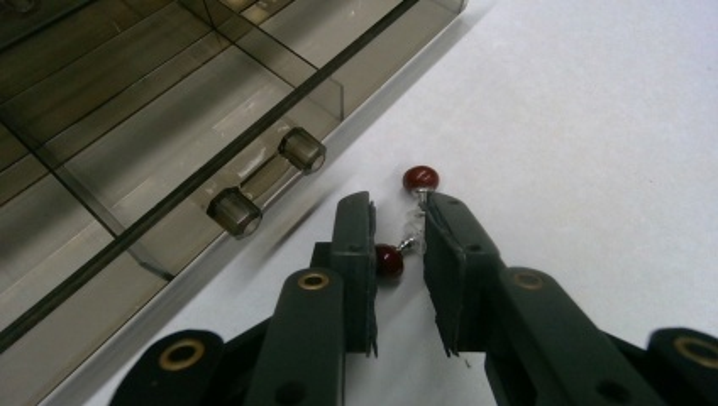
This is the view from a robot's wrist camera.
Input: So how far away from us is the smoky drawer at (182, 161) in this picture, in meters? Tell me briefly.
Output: The smoky drawer at (182, 161) has a depth from the camera of 0.119 m.
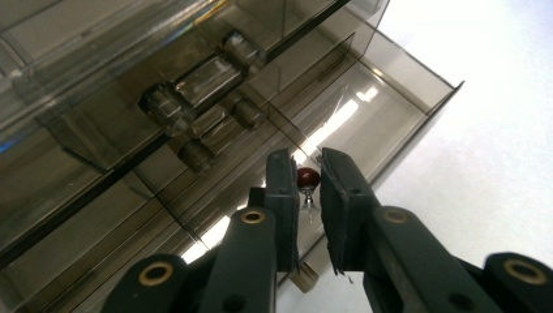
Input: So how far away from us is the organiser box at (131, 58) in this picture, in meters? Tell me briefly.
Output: The organiser box at (131, 58) has a depth from the camera of 0.060 m.
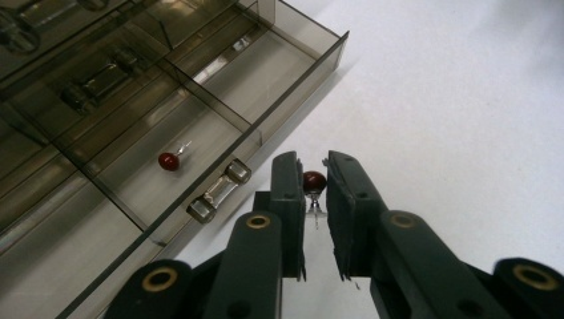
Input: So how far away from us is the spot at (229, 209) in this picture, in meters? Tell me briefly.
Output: The spot at (229, 209) has a depth from the camera of 0.153 m.
